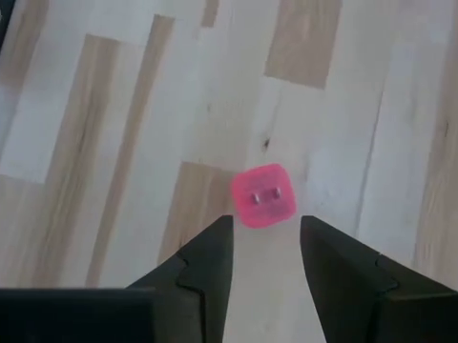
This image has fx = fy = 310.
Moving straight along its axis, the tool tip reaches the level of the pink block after 7.0 cm.
